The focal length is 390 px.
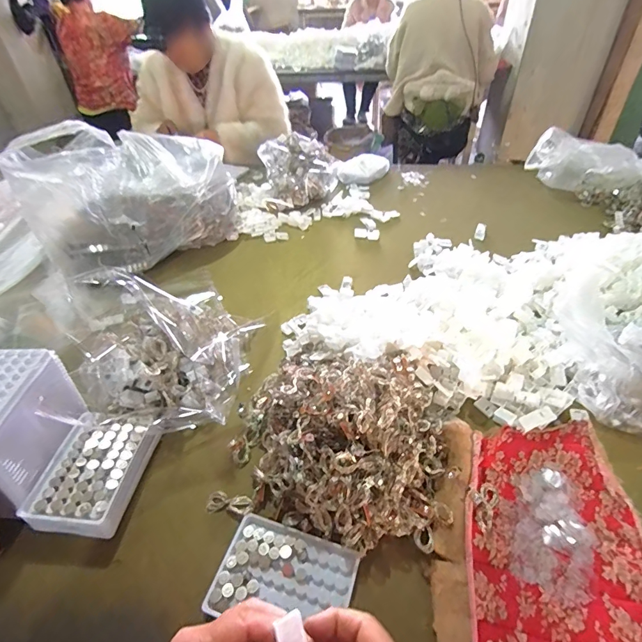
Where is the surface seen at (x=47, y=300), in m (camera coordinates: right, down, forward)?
(-0.536, -0.041, 0.772)

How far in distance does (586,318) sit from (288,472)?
1.403 ft

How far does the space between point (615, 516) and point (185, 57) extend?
150.3 centimetres

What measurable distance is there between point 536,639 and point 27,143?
3.043ft

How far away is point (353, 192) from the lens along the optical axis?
102.7 cm

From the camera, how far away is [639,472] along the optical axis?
0.46m

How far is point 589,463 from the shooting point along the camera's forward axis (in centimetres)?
44.7

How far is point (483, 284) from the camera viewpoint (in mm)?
672

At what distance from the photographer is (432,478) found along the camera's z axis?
453mm

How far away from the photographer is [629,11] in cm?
195.4

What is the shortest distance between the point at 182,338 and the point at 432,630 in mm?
439

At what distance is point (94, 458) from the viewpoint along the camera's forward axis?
1.479 feet

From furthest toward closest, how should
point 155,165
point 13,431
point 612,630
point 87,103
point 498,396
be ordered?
point 87,103, point 155,165, point 498,396, point 13,431, point 612,630

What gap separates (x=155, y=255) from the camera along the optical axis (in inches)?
31.20

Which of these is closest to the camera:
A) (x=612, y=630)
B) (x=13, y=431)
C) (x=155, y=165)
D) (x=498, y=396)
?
(x=612, y=630)

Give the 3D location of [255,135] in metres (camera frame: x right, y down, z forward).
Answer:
(-0.214, -0.606, 1.284)

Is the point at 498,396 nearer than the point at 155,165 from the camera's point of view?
Yes

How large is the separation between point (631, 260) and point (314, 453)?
0.66 metres

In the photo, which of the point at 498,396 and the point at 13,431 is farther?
the point at 498,396

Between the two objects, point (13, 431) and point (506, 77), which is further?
point (506, 77)

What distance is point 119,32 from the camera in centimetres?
211.3

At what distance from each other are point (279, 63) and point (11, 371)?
262.7cm

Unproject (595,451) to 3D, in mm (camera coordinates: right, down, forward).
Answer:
(317, 151, 456)
